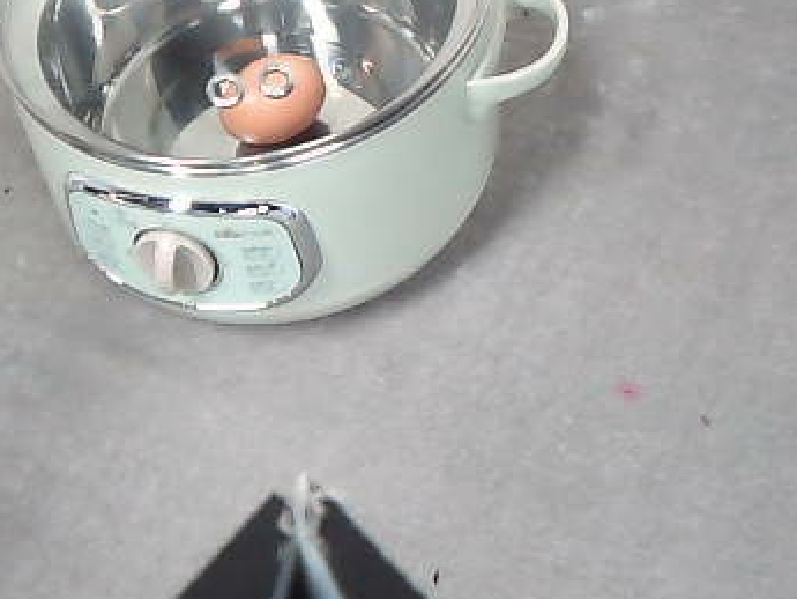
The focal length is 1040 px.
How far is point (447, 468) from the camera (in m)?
0.49
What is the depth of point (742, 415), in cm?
48.8
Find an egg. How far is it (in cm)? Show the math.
Position in the image: (282, 89)
Opposite edges: (239, 99), (324, 99)
Size in the image = 324 - 239 = 85 px
Real size ≈ 4.5 cm
Depth = focal length × real size / size in the image = 1040 × 4.5 / 85 = 55.1 cm
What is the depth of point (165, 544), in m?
0.49
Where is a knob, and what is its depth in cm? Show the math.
Position in the image: (176, 260)
Opposite edges: (131, 246), (215, 279)
Size in the image = √((215 - 131)² + (279 - 246)²) = 90 px
Real size ≈ 4.1 cm
Depth = focal length × real size / size in the image = 1040 × 4.1 / 90 = 47.4 cm
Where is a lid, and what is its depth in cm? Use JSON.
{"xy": [236, 1], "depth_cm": 56.8}
